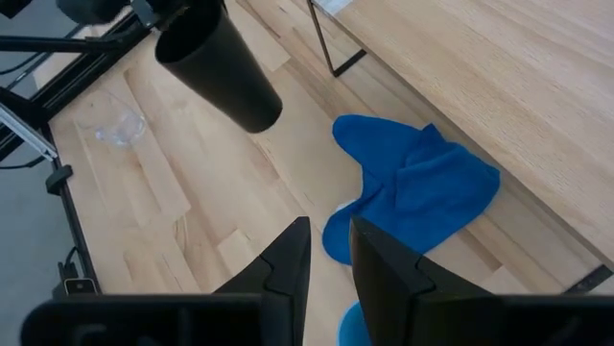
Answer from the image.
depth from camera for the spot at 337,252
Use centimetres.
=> ~38.6 cm
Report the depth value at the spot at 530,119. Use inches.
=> ~9.3 in
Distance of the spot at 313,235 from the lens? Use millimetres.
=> ~407 mm
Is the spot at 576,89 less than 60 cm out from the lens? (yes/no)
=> yes
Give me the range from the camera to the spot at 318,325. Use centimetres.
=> ~36.8 cm
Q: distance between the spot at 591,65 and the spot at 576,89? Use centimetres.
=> ~2.3 cm
